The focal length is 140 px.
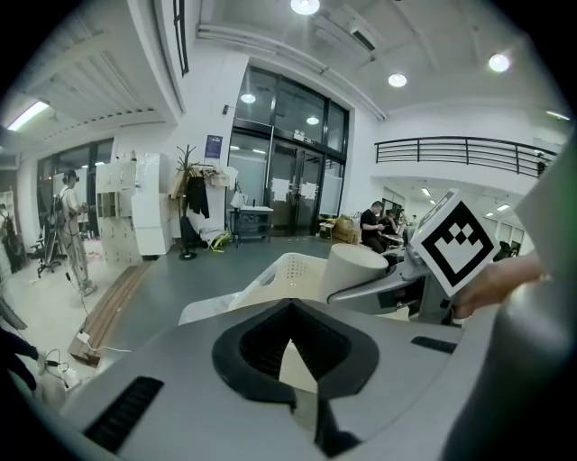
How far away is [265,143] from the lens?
112.17 inches

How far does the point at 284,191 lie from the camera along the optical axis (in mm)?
3330

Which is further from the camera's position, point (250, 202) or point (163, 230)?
point (250, 202)

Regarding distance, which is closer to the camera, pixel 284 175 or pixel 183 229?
pixel 183 229

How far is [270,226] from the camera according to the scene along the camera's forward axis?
3257 mm

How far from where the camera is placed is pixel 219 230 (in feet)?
8.33

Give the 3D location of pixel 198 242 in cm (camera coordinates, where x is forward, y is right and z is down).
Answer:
(229.1, -168.0, 18.3)

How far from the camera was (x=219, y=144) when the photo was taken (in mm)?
2177

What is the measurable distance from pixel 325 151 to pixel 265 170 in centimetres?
187.5

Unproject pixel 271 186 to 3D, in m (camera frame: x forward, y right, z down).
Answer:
(3.157, -0.400, -1.106)

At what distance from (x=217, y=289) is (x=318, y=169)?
3705mm

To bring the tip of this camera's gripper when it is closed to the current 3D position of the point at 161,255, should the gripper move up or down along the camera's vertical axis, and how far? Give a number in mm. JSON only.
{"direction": "down", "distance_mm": 319}

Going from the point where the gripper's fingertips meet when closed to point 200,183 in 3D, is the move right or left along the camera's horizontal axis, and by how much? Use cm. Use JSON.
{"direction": "left", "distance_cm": 147.6}

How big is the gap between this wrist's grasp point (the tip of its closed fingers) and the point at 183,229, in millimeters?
2487

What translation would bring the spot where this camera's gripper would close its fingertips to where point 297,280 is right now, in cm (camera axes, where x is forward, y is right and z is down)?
(25.7, 1.8, 7.9)

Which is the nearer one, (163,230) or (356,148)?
(163,230)

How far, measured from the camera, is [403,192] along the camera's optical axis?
4640mm

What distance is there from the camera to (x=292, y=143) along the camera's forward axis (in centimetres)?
307.8

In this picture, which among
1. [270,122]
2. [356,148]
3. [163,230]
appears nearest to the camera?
[163,230]

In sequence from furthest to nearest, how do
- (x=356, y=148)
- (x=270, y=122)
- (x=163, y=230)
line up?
(x=356, y=148), (x=270, y=122), (x=163, y=230)

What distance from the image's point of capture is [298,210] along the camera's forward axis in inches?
143.14

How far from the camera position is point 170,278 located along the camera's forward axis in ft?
4.47

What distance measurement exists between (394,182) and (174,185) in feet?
20.59

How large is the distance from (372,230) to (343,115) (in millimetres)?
4167

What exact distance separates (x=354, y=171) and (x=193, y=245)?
4.64 metres

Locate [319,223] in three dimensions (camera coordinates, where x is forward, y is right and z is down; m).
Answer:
(3.974, 0.919, -0.272)

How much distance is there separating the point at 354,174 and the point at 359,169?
0.910 feet
